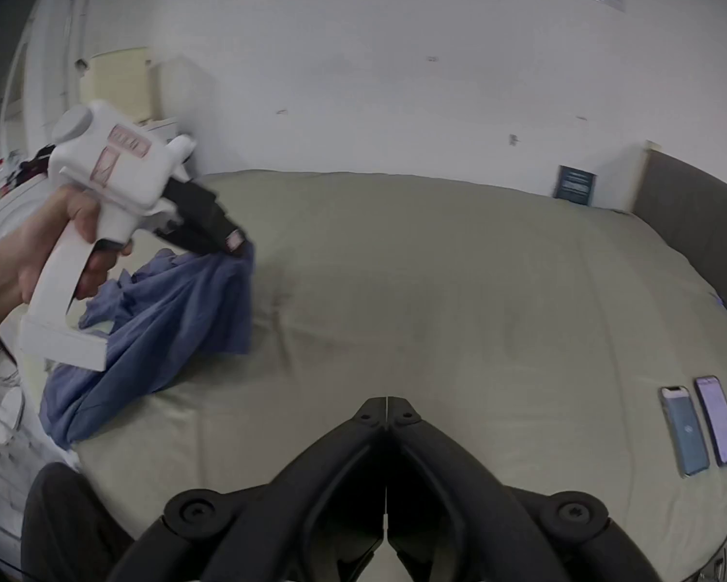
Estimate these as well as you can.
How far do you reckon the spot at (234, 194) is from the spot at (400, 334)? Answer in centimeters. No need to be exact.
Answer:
80 cm.
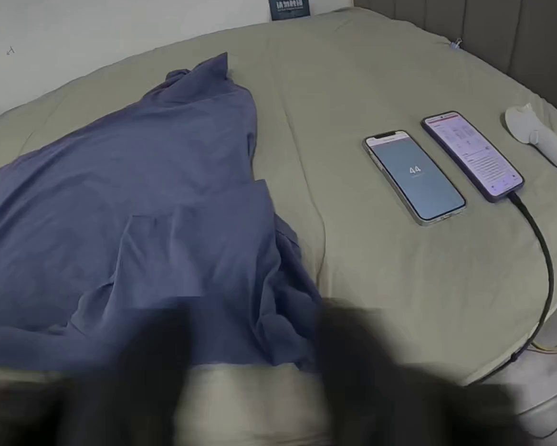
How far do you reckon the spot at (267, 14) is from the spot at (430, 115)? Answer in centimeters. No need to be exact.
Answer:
100 cm.
